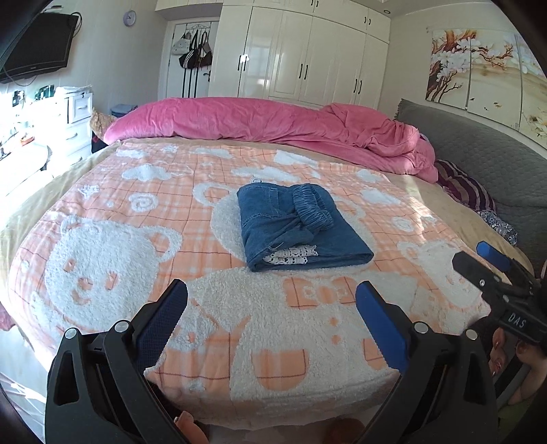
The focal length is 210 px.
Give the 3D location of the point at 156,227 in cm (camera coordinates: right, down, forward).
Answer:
(-18.1, 0.4, 29.4)

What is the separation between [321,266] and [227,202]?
21.9 centimetres

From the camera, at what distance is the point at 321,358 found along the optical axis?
0.181 meters

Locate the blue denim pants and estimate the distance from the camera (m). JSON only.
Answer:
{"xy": [297, 229], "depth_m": 0.272}

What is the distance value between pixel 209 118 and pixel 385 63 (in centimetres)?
294.6

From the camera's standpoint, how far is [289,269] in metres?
0.272

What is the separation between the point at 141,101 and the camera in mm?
2126

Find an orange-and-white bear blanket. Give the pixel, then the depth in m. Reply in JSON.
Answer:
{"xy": [102, 239], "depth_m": 0.240}

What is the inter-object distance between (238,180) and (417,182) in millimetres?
928

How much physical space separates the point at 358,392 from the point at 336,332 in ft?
0.271

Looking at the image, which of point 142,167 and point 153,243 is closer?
point 153,243

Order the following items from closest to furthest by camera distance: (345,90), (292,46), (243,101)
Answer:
(243,101), (292,46), (345,90)

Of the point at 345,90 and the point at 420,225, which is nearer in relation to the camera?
the point at 420,225

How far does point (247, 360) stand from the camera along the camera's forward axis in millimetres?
173

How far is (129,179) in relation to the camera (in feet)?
1.336

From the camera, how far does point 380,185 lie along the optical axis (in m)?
0.641

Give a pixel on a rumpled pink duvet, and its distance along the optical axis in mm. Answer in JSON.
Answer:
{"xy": [273, 120], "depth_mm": 854}

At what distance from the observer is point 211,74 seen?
2101 mm

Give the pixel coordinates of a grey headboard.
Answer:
(478, 147)

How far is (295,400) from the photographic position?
158mm

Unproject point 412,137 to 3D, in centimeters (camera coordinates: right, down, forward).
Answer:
(75.9, -47.4, 87.2)
